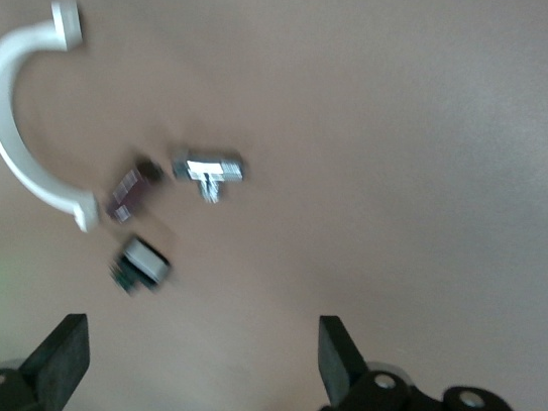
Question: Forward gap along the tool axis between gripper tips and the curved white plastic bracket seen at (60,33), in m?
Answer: 0.150 meters.

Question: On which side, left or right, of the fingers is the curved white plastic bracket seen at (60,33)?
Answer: Left.

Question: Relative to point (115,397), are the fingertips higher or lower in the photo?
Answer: Higher.

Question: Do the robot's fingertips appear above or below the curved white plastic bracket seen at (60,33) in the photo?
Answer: Below.

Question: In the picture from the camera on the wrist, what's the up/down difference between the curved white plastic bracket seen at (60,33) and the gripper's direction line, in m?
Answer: 0.169 meters up.

